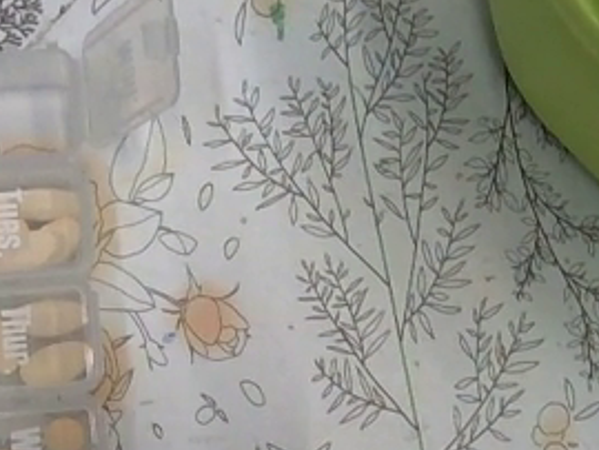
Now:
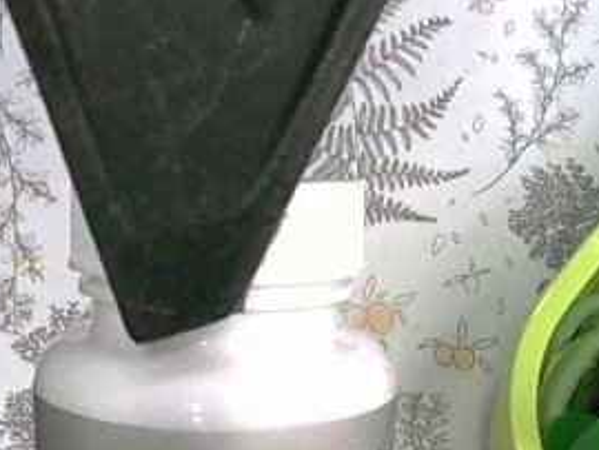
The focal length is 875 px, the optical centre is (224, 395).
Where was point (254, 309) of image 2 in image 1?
moved
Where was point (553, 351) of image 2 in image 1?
out of view
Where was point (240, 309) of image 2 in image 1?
moved
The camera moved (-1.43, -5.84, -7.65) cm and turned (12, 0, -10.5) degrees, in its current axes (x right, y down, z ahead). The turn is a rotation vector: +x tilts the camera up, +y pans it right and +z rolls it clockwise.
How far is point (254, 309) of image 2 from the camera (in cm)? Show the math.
In image 1: it moved, so can't triangulate
Depth by eye ≈ 10.2 cm
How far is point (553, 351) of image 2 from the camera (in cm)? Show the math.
In image 1: out of view, so can't triangulate
Depth by eye ≈ 28.0 cm
